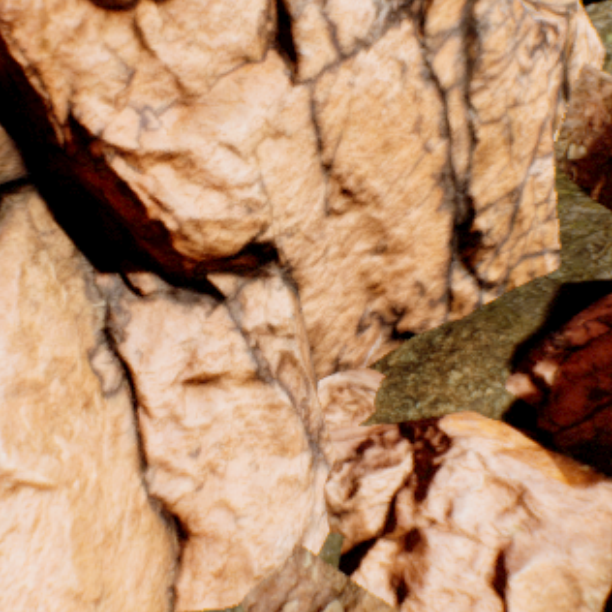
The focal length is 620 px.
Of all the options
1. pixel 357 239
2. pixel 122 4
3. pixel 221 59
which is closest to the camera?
pixel 122 4

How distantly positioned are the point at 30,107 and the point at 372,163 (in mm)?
8108

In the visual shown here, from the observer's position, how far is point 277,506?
15142mm

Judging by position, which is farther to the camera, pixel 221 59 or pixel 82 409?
pixel 82 409

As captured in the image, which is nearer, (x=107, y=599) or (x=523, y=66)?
(x=107, y=599)

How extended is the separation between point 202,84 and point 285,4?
2.51m

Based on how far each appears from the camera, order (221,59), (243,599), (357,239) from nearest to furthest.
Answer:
1. (221,59)
2. (243,599)
3. (357,239)

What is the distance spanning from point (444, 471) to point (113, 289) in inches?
368

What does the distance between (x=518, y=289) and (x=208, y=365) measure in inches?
483

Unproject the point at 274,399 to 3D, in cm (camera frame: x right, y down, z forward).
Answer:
(-83, 217, 1512)

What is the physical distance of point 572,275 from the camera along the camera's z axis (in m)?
22.4

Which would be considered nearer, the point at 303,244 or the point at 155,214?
the point at 155,214

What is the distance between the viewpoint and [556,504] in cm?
1567

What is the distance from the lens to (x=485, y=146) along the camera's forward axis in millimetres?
17306

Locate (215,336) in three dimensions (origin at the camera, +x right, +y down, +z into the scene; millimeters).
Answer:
(-2206, 662, 14840)

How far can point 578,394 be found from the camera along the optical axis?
18.0m

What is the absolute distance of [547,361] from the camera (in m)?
19.0

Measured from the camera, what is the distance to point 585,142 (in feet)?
86.2

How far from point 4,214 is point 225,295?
554cm

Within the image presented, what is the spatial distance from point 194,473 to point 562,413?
33.0ft

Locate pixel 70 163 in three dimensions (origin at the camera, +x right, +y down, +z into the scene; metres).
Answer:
(-5.34, -3.24, 13.28)

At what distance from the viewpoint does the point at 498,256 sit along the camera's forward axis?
68.0 feet

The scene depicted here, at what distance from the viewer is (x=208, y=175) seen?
12.8 meters
